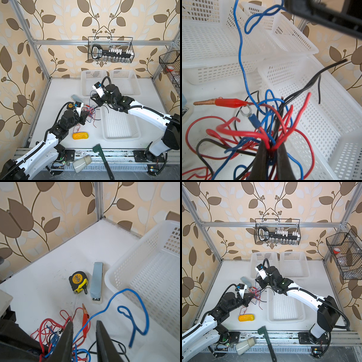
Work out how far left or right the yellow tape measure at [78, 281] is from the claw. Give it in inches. 0.7 to the left
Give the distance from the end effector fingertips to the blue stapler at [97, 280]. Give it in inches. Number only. 9.8
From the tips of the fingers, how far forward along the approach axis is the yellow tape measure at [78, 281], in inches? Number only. 10.2
